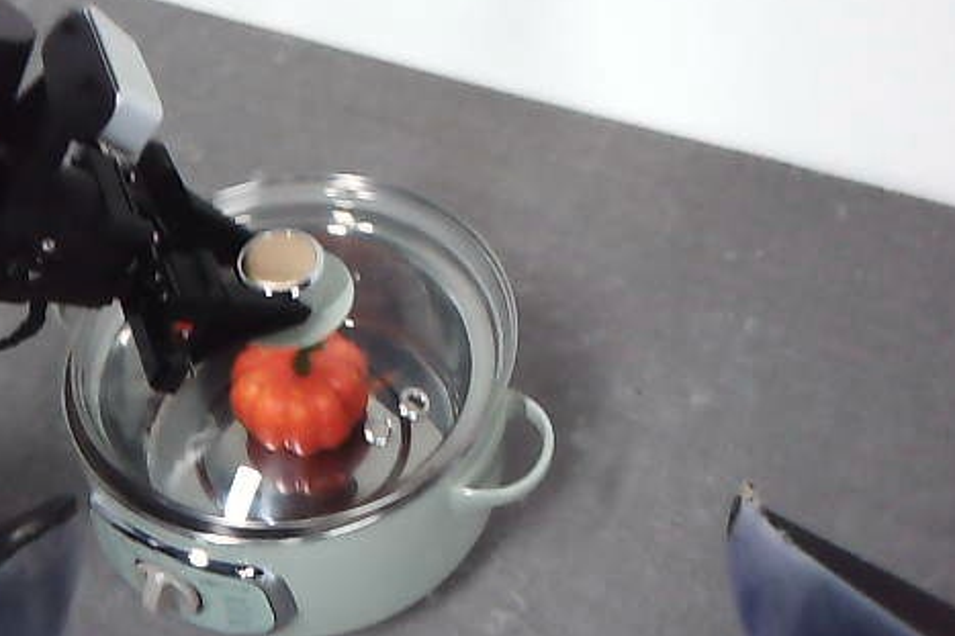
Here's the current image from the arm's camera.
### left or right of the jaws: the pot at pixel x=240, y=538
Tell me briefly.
Easy: left.

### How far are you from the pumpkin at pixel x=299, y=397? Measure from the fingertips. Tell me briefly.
Estimated at 39.1 cm.

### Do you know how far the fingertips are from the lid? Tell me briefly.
Estimated at 41.1 cm.

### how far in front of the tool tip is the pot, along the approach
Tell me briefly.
25.2 cm along the approach axis.

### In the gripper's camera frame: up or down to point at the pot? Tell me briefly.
Down, in the image.

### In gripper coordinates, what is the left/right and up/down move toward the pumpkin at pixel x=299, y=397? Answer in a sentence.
Move the gripper 6.1 cm to the left and 14.5 cm down.

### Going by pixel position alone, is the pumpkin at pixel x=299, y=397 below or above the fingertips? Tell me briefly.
The pumpkin at pixel x=299, y=397 appears above the fingertips in the picture.

